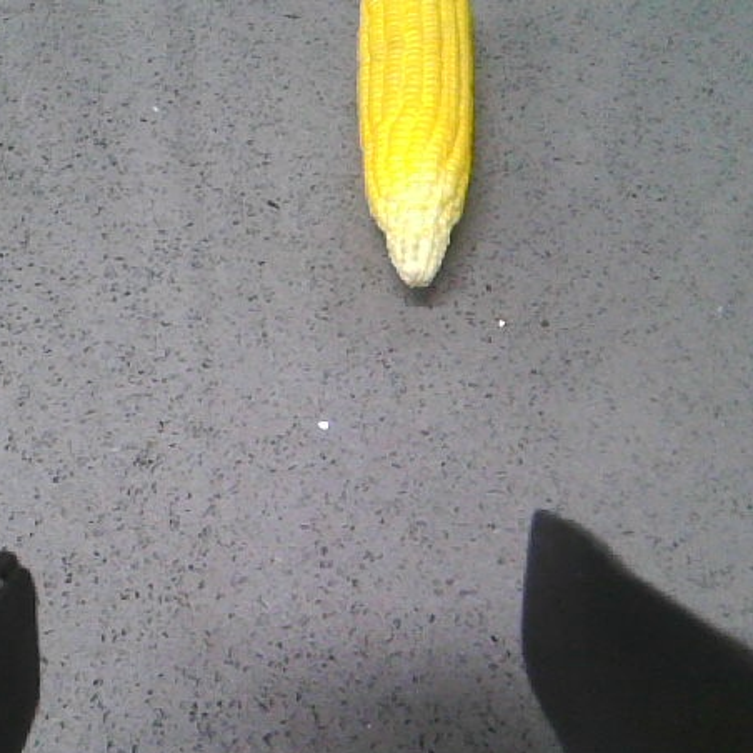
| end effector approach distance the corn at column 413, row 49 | 279 mm |
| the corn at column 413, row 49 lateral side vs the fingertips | Right |
